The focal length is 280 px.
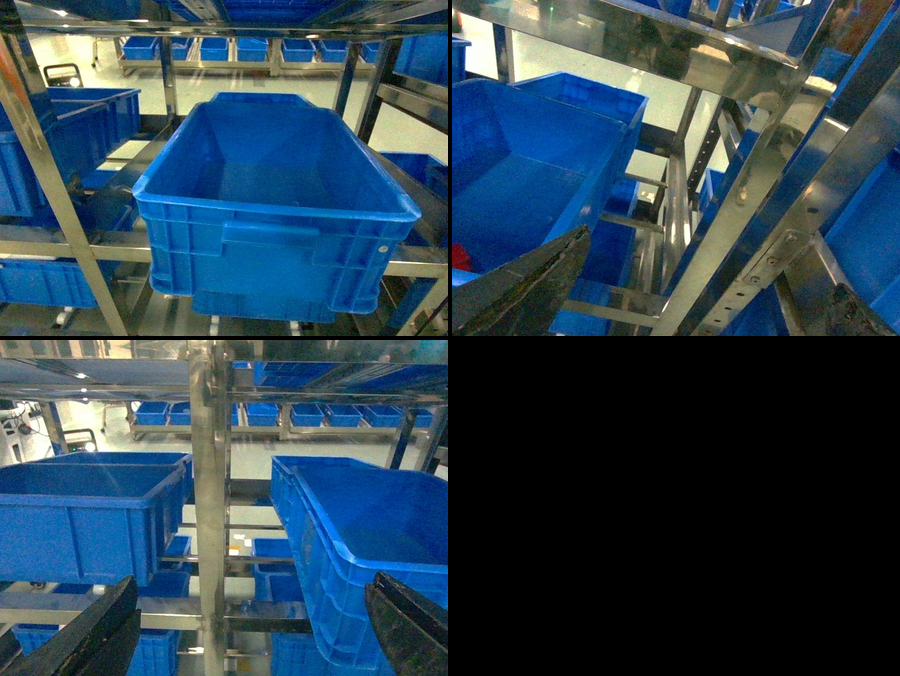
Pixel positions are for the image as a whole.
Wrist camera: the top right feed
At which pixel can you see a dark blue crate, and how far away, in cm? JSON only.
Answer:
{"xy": [536, 175], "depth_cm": 63.0}

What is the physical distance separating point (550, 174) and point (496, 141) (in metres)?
0.146

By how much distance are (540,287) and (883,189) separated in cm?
33.7

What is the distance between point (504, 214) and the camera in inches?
20.41

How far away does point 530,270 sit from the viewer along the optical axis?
7.2cm

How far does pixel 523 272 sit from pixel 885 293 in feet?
1.037

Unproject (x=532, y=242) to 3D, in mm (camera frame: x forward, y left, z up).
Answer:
(486, 256, -118)

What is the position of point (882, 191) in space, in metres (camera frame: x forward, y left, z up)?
(0.297, -0.216, -0.018)

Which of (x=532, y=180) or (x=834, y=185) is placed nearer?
(x=834, y=185)

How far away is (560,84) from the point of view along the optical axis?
0.933 meters

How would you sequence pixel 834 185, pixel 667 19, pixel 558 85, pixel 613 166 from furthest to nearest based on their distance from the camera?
1. pixel 558 85
2. pixel 613 166
3. pixel 834 185
4. pixel 667 19

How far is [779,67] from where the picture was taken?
196 millimetres

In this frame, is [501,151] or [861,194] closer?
[861,194]

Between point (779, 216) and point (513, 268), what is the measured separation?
0.306 m

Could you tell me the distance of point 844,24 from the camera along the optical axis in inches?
6.97

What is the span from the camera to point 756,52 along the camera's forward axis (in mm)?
192

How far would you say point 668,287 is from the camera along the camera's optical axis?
1.505 feet

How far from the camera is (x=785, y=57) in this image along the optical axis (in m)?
0.213
